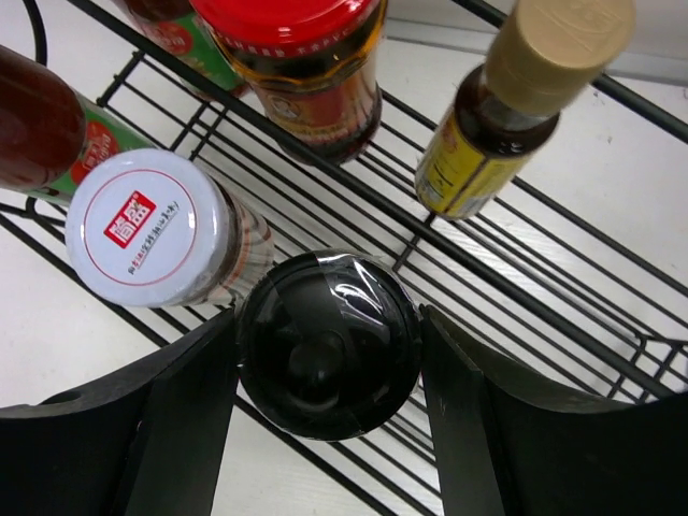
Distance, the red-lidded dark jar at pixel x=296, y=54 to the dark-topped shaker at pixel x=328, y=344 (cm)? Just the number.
8.7
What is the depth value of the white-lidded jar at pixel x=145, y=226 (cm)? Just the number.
16.0
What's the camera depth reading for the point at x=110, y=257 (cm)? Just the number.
16.0
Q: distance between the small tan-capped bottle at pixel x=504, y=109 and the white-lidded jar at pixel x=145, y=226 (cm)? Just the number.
13.2
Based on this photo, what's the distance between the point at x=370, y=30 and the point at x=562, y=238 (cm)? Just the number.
31.7
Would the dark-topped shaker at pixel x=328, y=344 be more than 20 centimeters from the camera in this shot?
no
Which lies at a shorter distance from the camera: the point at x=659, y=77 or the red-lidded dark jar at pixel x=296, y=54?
red-lidded dark jar at pixel x=296, y=54
